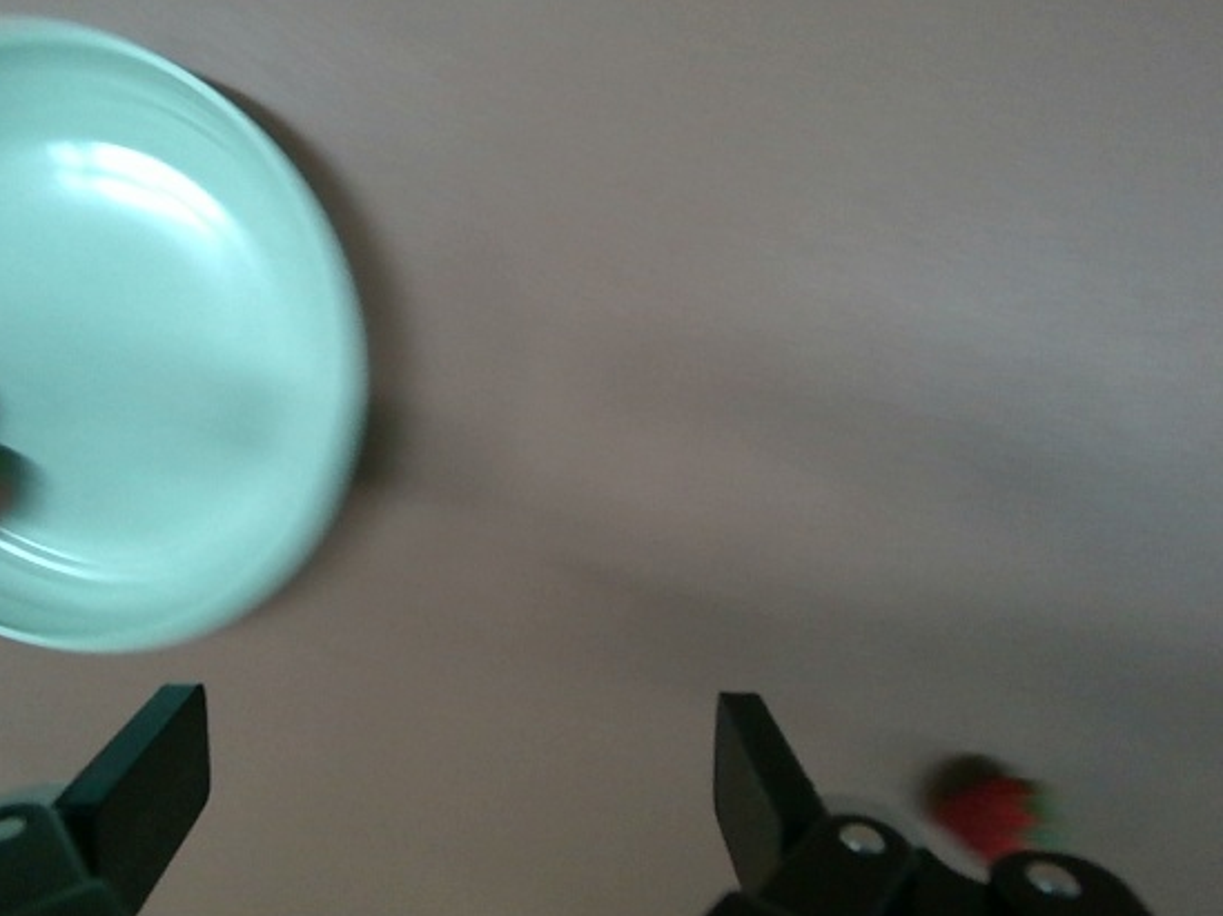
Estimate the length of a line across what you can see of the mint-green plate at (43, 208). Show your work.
Physical size ≈ 19.9 cm
Opposite edges: (81, 27), (81, 649)
Size in the image = 649 − 27 = 622 px
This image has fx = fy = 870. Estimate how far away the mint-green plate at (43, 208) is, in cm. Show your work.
Depth = focal length × physical size / size in the image = 870 × 19.9 / 622 = 27.8 cm
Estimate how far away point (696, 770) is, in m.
0.311
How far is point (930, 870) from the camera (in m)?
0.103
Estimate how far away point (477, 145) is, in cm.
27.6
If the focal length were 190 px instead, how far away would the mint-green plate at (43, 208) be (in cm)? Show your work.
Depth = focal length × physical size / size in the image = 190 × 19.9 / 622 = 6.1 cm
